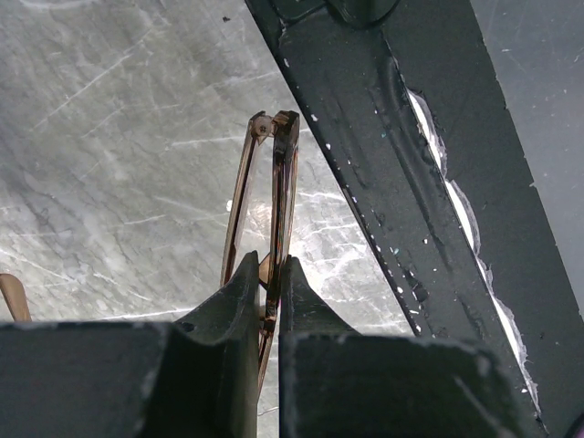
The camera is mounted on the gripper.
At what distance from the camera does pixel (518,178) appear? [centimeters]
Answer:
24.1 centimeters
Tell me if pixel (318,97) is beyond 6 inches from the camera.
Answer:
Yes
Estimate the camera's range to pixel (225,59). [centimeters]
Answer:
22.4 centimeters
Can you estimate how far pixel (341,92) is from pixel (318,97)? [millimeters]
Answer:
15 millimeters
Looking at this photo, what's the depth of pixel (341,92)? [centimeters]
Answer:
22.8 centimeters
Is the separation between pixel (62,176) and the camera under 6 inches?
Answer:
No
